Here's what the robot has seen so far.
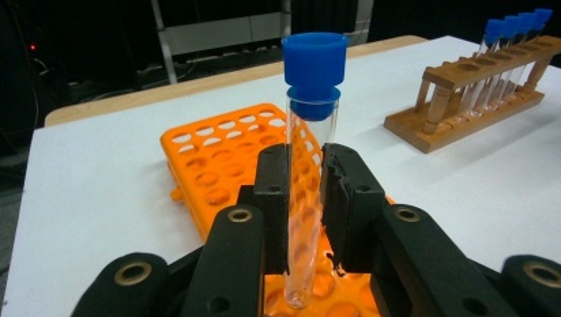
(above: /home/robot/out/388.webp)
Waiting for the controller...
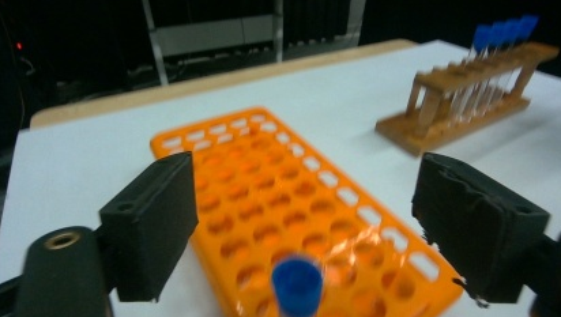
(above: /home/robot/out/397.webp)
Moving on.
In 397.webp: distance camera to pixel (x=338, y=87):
47.9 centimetres
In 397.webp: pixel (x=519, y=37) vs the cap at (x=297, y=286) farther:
pixel (x=519, y=37)
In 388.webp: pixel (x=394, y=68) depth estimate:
52.7 centimetres
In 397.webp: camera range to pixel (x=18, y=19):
153.1 centimetres
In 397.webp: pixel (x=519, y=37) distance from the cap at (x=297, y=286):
41.1 centimetres
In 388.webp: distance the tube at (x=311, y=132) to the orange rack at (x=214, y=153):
19.4 centimetres
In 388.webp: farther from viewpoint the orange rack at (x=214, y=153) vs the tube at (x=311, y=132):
the orange rack
